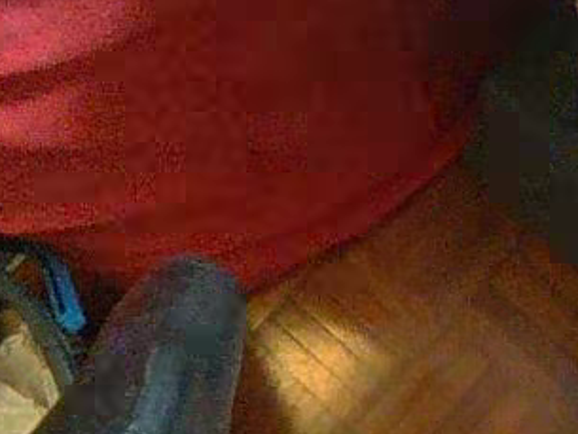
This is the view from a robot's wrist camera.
sensor-to-surface at (165, 69) distance: 365 millimeters.
the surface at (180, 180) distance from viewpoint: 452 millimeters.
the surface at (0, 25) distance to camera: 291 millimeters.
viewer distance to the surface at (461, 254): 650 millimeters.
more remote of the surface at (493, 283) and the surface at (38, 266): The surface at (493, 283).
depth to the surface at (175, 31): 345 millimeters.
